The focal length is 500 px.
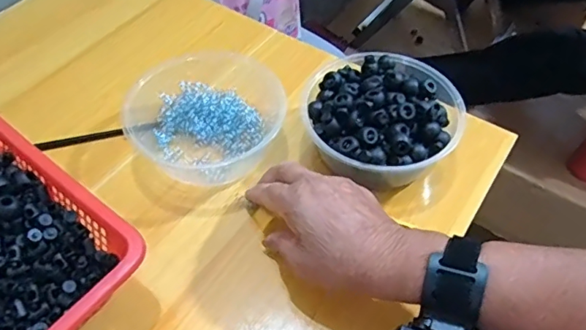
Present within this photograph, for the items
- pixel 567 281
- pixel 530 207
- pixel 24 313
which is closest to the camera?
pixel 567 281

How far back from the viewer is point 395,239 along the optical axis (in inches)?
13.09

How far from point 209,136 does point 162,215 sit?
0.092 m

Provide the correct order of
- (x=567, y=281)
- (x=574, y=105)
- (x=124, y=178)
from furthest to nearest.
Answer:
(x=574, y=105) → (x=124, y=178) → (x=567, y=281)

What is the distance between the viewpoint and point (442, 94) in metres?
0.462

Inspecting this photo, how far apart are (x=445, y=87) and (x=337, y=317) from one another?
23.3 centimetres

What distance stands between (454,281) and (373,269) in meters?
0.051

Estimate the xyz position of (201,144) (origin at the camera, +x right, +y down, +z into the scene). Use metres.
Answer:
(-0.089, -0.020, 0.483)

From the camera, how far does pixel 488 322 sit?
12.07 inches

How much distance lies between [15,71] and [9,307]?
0.318 m

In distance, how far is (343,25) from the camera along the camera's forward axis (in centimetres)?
132.6

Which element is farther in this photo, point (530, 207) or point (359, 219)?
point (530, 207)

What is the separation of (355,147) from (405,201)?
8.0 cm

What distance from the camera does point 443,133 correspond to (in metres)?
0.431

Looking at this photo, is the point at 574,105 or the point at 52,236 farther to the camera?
the point at 574,105

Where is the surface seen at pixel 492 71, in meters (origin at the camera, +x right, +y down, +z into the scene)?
(0.378, -0.176, 0.938)

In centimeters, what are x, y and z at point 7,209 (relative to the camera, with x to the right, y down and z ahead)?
(-20.6, 3.2, 35.8)

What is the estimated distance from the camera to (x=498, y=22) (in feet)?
4.266

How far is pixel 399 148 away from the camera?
41.1 cm

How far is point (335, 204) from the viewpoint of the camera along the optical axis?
350 mm

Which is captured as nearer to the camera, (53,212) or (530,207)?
(53,212)

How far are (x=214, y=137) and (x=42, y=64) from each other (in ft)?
0.816

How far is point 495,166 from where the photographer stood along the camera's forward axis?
48.6 cm
